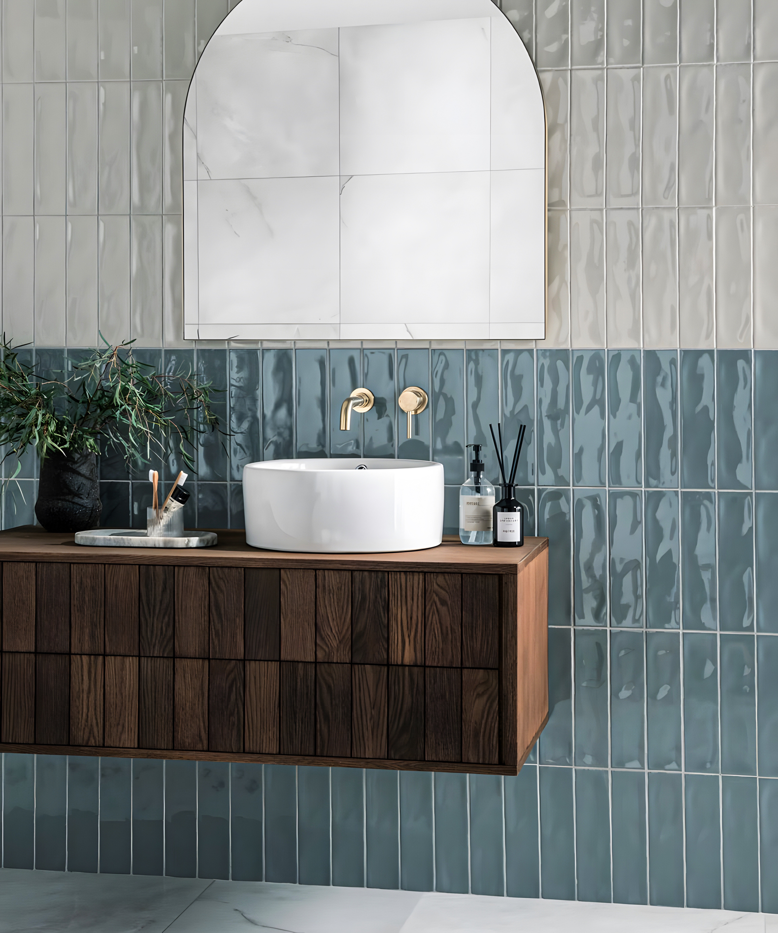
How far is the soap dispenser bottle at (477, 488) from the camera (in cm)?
210.2
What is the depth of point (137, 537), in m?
2.012
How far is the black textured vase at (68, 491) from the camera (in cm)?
224.6
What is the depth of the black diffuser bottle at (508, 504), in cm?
204.5
